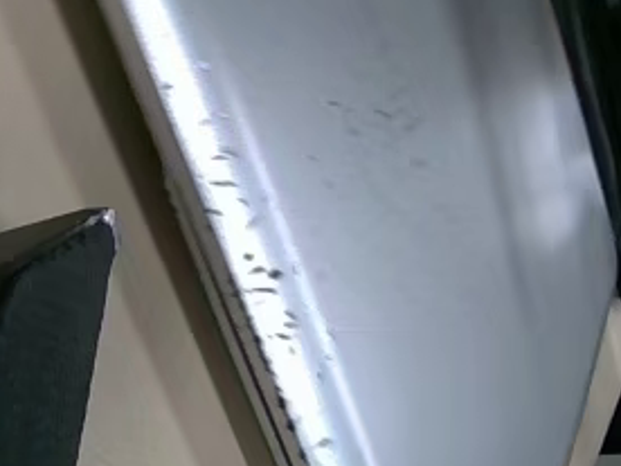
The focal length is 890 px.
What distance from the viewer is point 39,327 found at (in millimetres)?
78

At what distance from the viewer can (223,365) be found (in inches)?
5.12

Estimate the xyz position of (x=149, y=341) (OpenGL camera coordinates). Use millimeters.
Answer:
(-21, -14, -119)

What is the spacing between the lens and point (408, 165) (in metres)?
0.182

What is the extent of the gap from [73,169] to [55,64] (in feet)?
0.044

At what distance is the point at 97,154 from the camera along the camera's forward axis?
0.115 meters

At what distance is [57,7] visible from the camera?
0.112 metres

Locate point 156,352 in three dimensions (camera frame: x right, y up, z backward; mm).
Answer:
(-20, -16, -120)

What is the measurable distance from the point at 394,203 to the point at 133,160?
2.56 inches

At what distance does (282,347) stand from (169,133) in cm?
3.7

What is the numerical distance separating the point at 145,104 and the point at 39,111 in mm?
15

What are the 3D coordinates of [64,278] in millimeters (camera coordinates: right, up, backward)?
(-23, -4, -84)

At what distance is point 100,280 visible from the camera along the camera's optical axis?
9.1 cm

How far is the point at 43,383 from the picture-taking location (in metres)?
0.080

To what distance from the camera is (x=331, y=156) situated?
14.8 cm

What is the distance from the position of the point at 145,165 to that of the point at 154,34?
0.017 metres

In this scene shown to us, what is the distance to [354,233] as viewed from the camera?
15.2 cm
